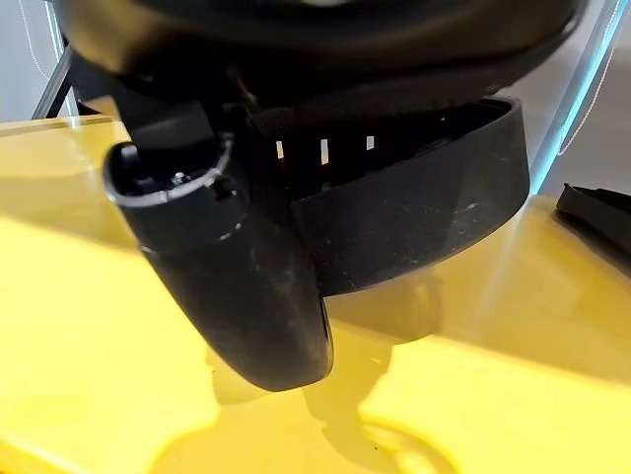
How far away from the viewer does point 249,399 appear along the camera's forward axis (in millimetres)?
129

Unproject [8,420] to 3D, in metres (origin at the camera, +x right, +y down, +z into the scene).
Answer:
(-0.108, 0.061, 0.102)

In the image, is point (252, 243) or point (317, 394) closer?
point (252, 243)

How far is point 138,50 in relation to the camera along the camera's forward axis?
49 mm

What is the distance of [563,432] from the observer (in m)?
0.12

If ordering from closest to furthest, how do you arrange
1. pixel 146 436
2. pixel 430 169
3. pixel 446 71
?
pixel 446 71
pixel 430 169
pixel 146 436

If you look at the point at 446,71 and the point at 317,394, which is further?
the point at 317,394

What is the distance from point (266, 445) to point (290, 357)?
63 millimetres

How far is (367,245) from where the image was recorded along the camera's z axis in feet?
0.26

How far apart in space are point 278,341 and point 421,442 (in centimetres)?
8.9

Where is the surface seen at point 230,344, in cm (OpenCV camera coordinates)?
(-2.0, 2.3, 7.2)

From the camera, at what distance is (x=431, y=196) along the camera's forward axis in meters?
0.08

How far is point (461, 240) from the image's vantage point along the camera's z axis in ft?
0.27

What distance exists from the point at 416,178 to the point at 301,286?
1.58 inches

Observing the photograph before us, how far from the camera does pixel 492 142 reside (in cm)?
7.6

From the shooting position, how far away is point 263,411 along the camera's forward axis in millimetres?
126

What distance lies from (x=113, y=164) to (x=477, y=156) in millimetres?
82

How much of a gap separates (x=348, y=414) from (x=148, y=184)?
117 mm

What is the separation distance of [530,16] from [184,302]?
8.0cm

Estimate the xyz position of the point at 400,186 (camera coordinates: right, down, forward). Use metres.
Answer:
(0.022, -0.015, 0.076)

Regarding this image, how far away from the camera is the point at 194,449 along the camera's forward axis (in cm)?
11.4

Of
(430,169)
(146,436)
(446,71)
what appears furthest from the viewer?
(146,436)

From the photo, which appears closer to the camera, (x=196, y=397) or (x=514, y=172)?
(x=514, y=172)
